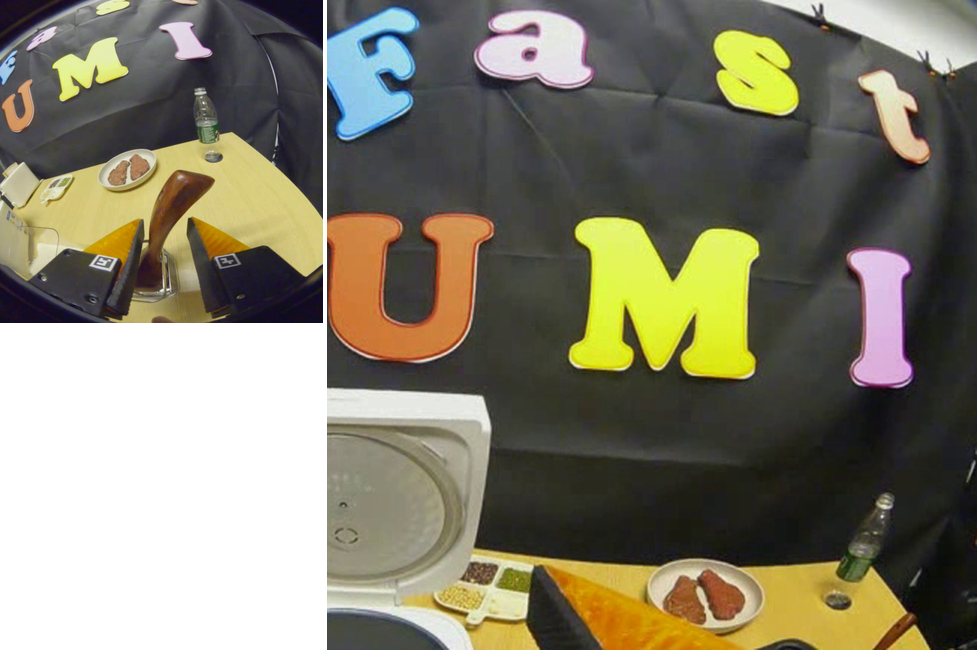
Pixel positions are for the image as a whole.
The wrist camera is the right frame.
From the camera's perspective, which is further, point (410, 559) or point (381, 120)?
point (381, 120)

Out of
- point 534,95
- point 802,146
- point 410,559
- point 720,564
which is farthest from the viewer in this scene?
point 802,146

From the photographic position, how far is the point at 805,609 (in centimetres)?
60.2

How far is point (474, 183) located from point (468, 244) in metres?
0.127

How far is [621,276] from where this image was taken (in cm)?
79.7

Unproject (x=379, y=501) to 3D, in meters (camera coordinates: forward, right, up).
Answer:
(0.298, -0.200, -0.156)

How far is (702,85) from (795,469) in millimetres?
805

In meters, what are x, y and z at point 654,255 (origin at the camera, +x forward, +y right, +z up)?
(0.809, 0.009, 0.131)

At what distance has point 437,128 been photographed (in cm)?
73.2

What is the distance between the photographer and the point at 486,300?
752 millimetres

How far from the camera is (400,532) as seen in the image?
31.6 centimetres

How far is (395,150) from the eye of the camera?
2.355 feet

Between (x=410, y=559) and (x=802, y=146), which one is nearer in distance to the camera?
(x=410, y=559)

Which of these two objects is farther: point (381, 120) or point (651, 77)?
point (651, 77)

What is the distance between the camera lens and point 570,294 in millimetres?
784

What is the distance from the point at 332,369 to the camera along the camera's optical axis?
2.260 ft

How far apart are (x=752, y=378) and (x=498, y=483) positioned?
48.7 centimetres

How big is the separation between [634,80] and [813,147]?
1.196ft

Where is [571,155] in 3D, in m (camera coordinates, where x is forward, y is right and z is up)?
(0.784, -0.114, 0.334)

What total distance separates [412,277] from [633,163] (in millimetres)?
446

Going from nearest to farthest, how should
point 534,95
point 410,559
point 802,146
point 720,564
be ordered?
point 410,559, point 720,564, point 534,95, point 802,146

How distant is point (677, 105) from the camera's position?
0.816m

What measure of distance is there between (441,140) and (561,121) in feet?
0.712
